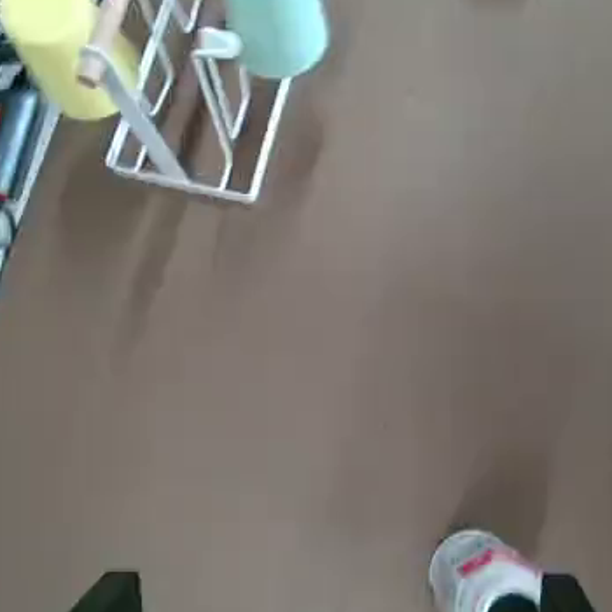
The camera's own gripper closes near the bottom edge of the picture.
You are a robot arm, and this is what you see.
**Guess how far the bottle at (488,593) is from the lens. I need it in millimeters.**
That's 342 millimeters.

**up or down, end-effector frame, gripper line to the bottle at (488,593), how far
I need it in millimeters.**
Jog 88 millimeters down.

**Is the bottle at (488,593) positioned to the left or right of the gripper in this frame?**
I'm going with right.

